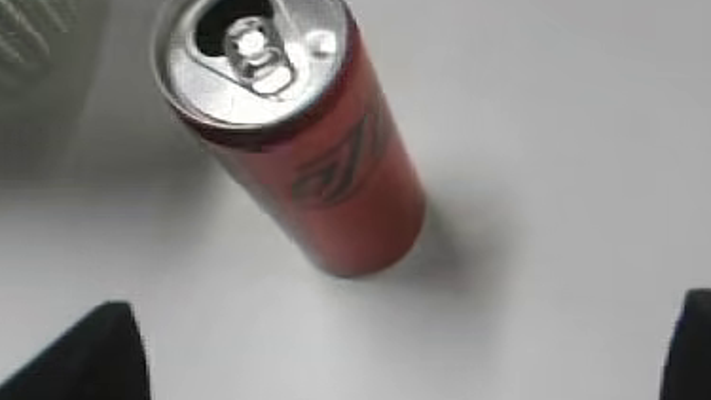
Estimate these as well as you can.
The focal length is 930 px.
How far must I translate sideways so my jaws align with the cola at (309, 118)?
2.5 cm left

How far forward along the gripper's axis does the cola at (309, 118) sit relative to the gripper's fingertips?
15.1 cm

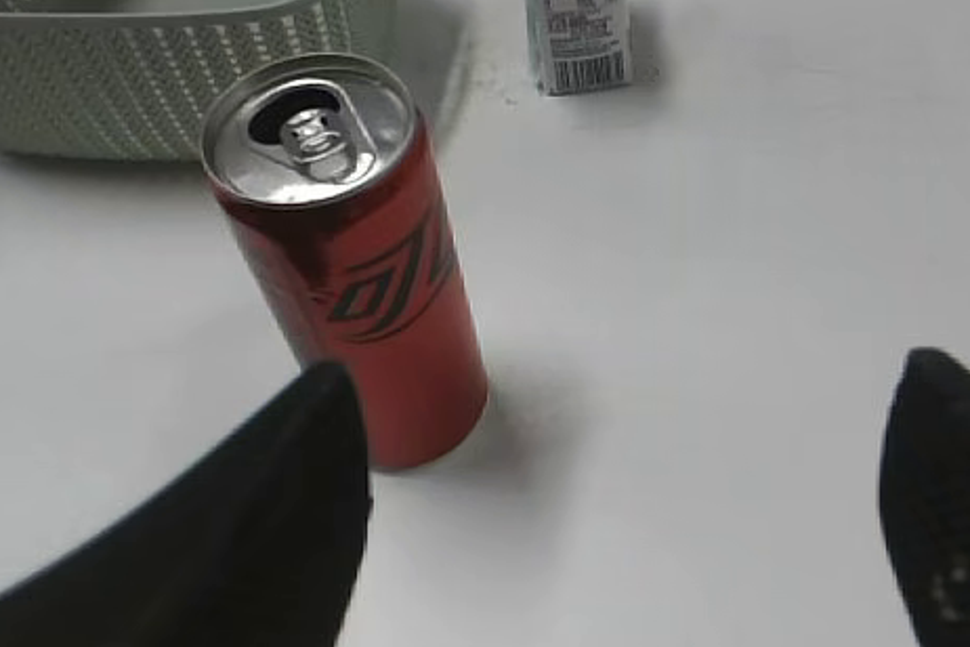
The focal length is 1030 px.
How far must I translate sideways so my jaws align with the basket at (177, 76)?
16.4 cm left

How far forward along the gripper's axis does the basket at (177, 76) sit relative to the gripper's fingertips?
28.1 cm

